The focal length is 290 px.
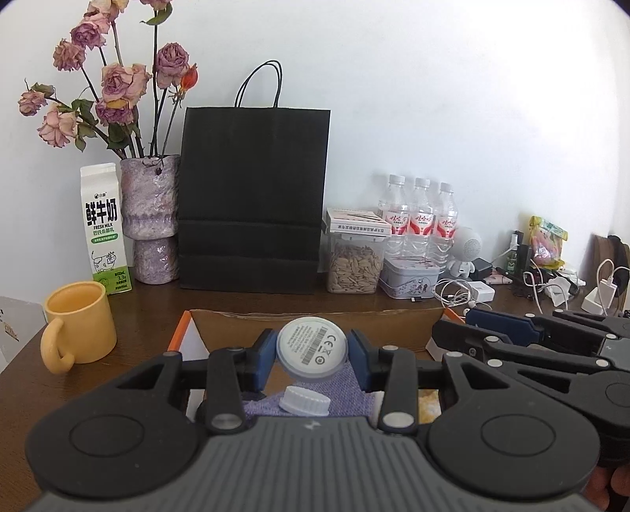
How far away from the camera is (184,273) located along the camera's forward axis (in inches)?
19.98

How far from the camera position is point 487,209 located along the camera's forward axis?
0.65 m

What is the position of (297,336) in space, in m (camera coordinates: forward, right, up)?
(0.155, -0.008, -0.039)

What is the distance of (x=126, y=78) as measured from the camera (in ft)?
0.97

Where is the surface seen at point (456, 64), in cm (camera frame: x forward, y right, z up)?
(52.2, 34.3, 47.3)

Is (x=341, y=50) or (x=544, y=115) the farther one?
(x=544, y=115)

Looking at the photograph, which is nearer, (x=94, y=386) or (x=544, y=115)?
(x=94, y=386)

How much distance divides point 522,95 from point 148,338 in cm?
100.3

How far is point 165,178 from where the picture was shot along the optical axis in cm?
45.1

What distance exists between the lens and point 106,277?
0.43 m

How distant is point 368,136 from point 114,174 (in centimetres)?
50.0

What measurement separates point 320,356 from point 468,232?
23.73 inches

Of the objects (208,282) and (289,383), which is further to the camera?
(208,282)

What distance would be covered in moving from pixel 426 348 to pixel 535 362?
30.1cm

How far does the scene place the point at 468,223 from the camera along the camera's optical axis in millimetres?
660

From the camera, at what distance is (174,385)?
7.6 centimetres

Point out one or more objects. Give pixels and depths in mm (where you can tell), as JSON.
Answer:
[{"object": "yellow mug", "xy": [78, 319], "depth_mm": 259}, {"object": "purple cloth", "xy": [354, 388]}, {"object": "white bottle cap", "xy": [305, 400], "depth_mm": 214}, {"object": "black paper bag", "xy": [252, 197], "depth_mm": 481}, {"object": "cardboard box", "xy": [249, 330], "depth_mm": 328}]

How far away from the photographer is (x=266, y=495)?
0.04 metres
